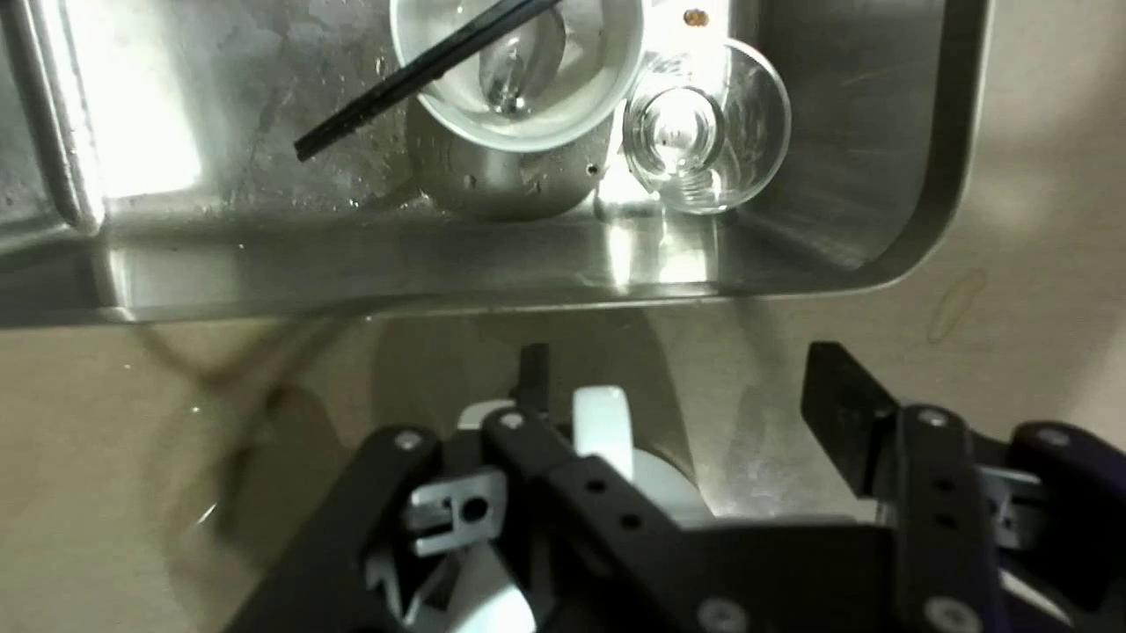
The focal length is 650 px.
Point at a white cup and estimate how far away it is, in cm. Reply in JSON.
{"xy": [565, 99], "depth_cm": 34.4}
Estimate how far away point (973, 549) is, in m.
0.08
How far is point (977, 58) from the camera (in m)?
0.18
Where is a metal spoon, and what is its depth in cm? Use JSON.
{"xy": [522, 58], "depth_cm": 33.1}
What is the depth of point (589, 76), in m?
0.34
